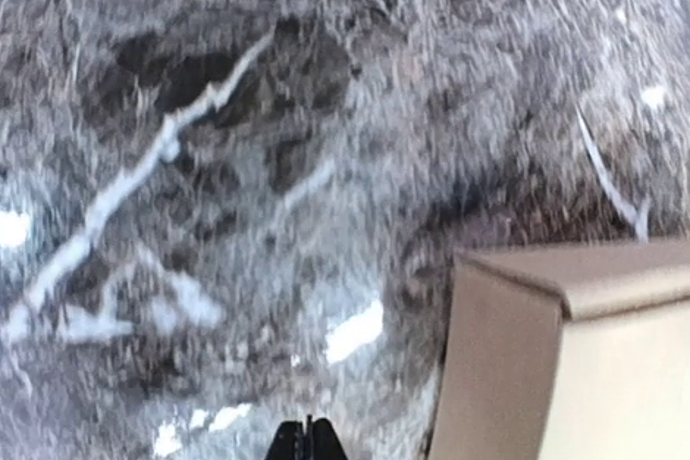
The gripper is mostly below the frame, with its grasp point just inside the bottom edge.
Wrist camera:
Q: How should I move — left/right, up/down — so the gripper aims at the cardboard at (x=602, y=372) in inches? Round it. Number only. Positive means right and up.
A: (2, 1)
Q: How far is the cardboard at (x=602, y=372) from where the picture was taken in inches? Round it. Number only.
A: 3
